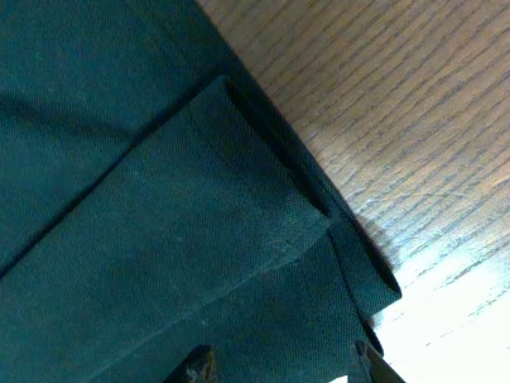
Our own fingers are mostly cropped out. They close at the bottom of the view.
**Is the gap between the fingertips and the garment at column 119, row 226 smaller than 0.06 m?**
no

